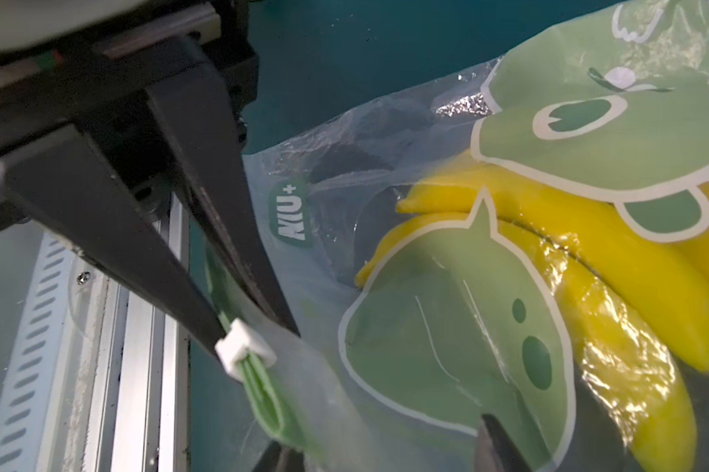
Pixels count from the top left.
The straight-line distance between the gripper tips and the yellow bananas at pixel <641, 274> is 0.100 m.
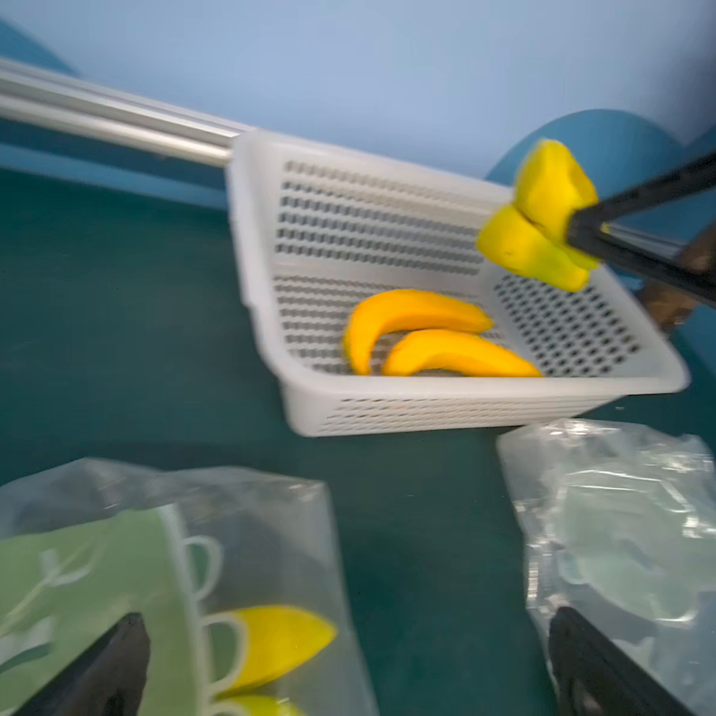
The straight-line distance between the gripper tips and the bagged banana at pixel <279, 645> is 0.115 m.
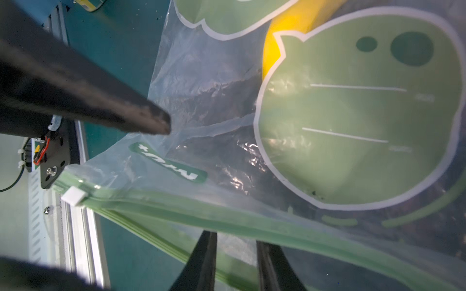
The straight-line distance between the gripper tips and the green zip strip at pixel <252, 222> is 0.013 m.
